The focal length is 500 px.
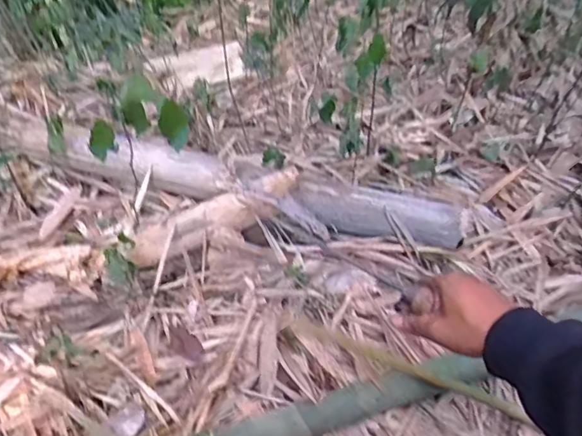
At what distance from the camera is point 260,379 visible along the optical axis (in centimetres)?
81.7

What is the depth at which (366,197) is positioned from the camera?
1061 millimetres

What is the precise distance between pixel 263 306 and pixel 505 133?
0.961 m

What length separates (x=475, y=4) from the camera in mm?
1619

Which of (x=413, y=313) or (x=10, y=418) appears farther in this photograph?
(x=10, y=418)

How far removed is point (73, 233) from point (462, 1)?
144.4 centimetres

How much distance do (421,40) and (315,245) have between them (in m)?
1.635

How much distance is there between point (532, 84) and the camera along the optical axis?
63.89 inches

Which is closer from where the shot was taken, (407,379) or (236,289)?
(407,379)

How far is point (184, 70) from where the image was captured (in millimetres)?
1386

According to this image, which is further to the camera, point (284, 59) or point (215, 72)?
point (284, 59)

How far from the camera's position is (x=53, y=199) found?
40.65 inches

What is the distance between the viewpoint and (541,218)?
1.144 meters

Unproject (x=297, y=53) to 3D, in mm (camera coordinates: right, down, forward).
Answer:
(23, -660, 1995)

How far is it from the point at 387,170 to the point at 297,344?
57.8 cm

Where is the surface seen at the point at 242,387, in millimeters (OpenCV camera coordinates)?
(-80, 279, 815)

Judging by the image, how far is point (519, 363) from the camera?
1.367 ft

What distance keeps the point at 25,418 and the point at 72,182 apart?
1.838 feet

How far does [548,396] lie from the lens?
395mm

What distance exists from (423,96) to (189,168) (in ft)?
3.135

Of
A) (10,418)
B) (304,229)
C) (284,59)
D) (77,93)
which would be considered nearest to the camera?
(10,418)

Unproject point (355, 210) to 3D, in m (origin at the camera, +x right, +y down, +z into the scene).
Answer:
(0.136, -0.017, 1.064)

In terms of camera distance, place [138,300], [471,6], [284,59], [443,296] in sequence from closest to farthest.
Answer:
1. [443,296]
2. [138,300]
3. [471,6]
4. [284,59]
